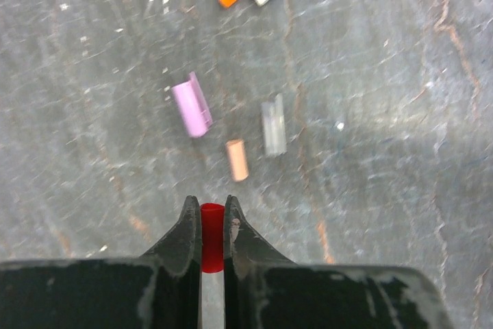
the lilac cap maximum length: 4cm
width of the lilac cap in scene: 2cm
